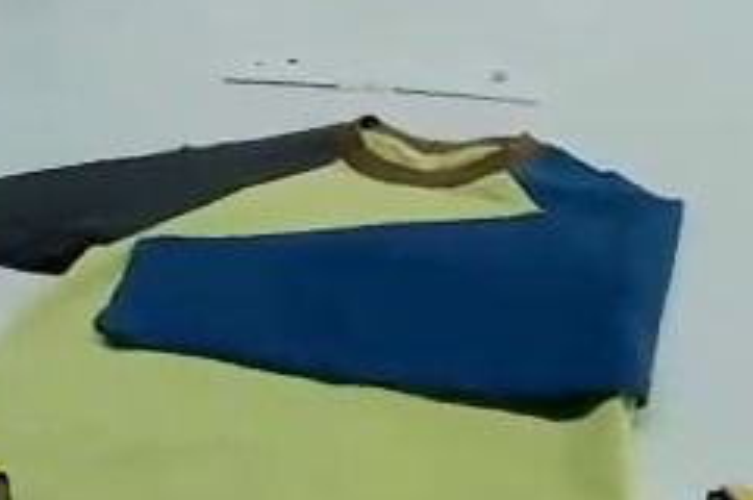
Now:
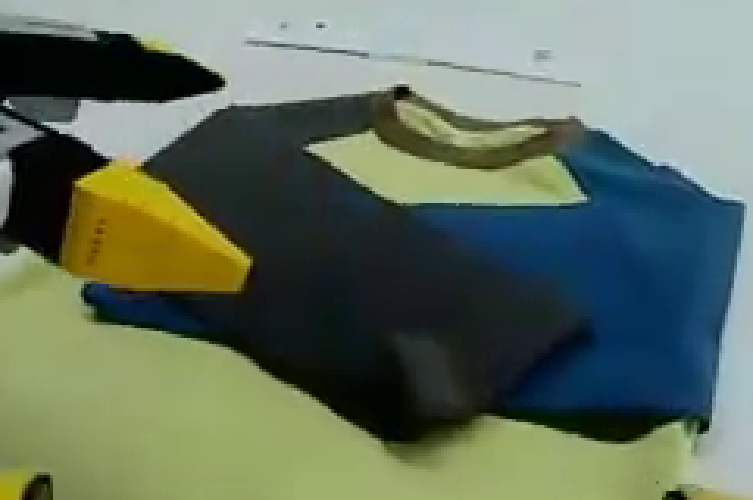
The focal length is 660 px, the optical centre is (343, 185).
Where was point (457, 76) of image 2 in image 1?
[421, 101]
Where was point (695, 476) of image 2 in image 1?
[637, 448]
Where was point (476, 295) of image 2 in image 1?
[438, 302]
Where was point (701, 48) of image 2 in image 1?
[649, 55]
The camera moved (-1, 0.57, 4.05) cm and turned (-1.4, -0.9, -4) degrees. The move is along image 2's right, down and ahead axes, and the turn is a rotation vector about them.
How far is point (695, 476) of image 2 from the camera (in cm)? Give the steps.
Match in image 1: (637, 448)
Lens distortion: too large to triangulate
Depth by eye ≈ 19.6 cm
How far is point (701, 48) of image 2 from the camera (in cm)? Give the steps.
Match in image 1: (649, 55)
Lens distortion: too large to triangulate
Depth by eye ≈ 47.1 cm
